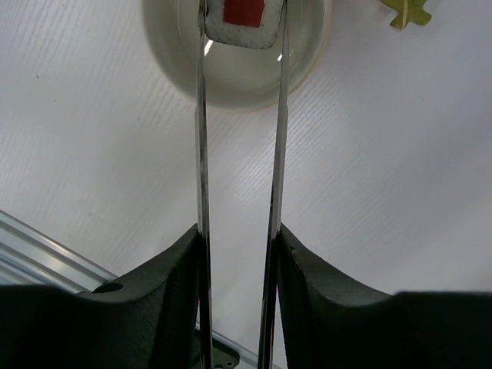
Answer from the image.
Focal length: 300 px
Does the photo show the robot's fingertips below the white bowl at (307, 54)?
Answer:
yes
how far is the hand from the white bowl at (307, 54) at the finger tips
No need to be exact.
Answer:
4 inches
